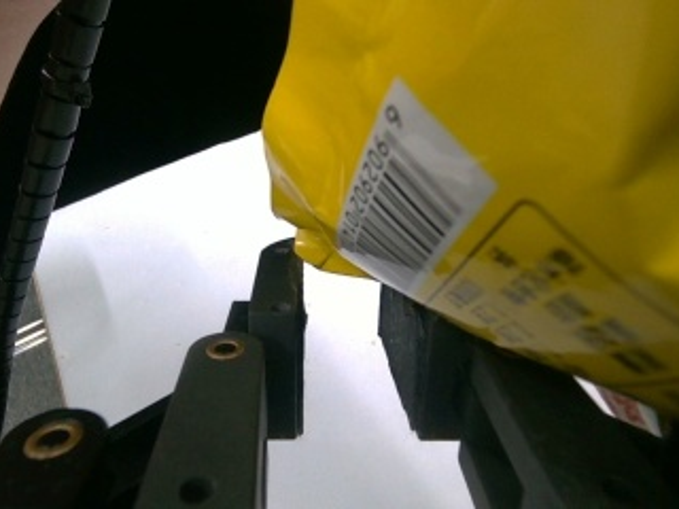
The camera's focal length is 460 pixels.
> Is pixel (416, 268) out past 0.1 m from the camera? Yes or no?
no
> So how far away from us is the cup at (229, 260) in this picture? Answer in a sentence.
The camera can't see the cup from here.
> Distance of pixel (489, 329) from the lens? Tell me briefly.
Approximately 0.069 m.
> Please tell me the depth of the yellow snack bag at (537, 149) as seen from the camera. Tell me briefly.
Approximately 0.057 m.
